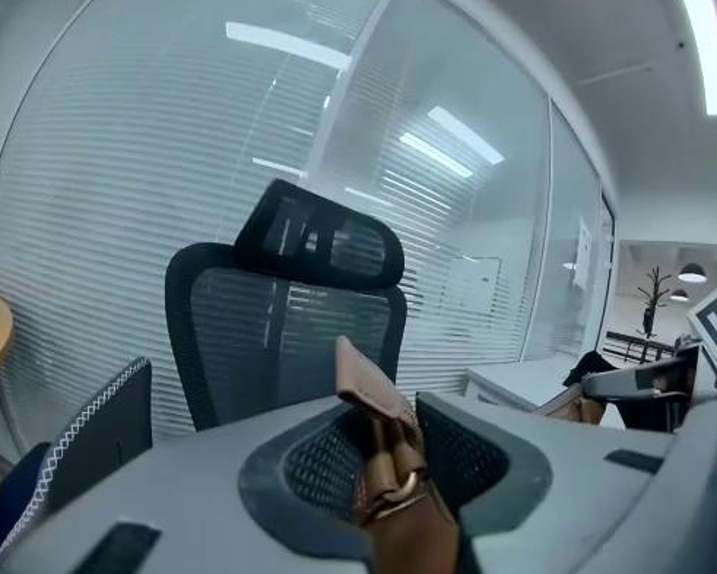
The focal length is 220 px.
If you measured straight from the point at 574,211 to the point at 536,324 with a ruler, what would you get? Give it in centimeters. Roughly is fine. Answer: roughly 89 cm
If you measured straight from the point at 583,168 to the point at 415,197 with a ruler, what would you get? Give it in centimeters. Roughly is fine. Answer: roughly 177 cm
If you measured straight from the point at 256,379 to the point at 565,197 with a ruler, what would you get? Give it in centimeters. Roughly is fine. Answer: roughly 172 cm
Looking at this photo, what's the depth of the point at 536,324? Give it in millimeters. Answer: Roughly 928 mm from the viewpoint.
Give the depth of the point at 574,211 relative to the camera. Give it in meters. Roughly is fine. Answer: 1.01 m from the camera.
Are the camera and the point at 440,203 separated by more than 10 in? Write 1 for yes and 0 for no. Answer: 1
